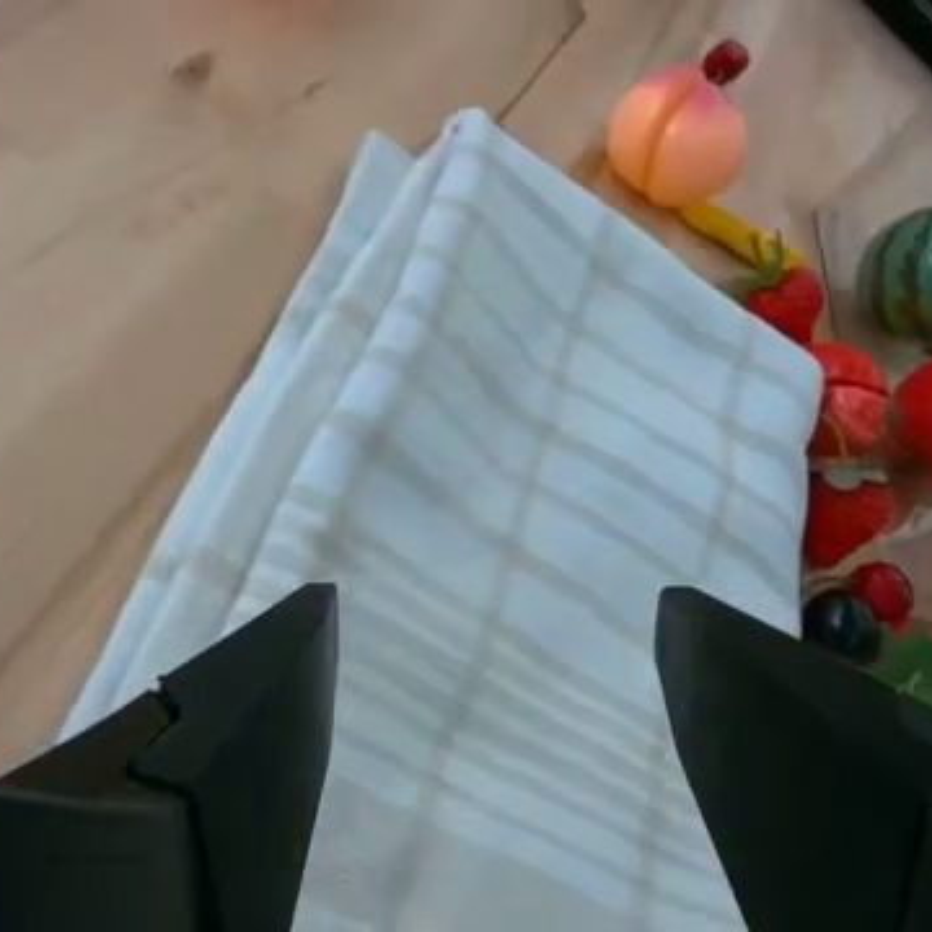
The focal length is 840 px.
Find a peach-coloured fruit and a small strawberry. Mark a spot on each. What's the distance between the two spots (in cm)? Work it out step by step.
Peach-coloured fruit: at (679, 120), depth ≈ 32.3 cm
Small strawberry: at (783, 296), depth ≈ 33.4 cm
Gap across the image ≈ 8.0 cm
Depth gap = 33.4 − 32.3 = 1.1 cm
Total distance = √(gap across the image² + depth gap²) = √(8.0² + 1.1²) = 8.1 cm
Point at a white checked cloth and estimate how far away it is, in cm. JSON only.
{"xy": [506, 451], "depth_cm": 22.9}
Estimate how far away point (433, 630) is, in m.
0.20
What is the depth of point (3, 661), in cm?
17.5
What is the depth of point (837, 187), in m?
0.45
